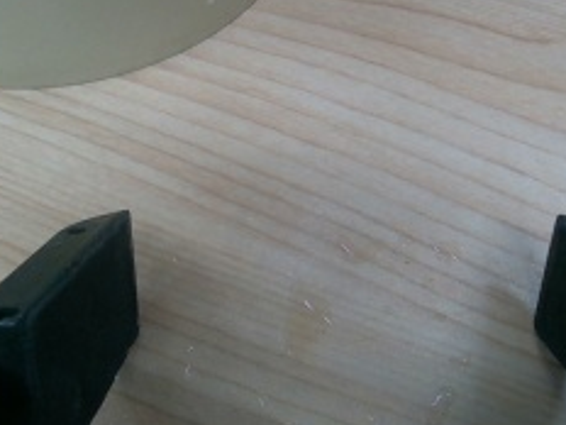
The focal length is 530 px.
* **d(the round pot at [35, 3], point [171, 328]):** 0.072 m
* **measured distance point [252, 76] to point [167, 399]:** 0.078 m
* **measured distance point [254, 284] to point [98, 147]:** 0.050 m
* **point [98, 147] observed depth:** 0.122 m
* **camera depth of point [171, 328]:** 0.102 m
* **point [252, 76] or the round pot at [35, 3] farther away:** Point [252, 76]
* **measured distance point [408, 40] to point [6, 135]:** 0.102 m
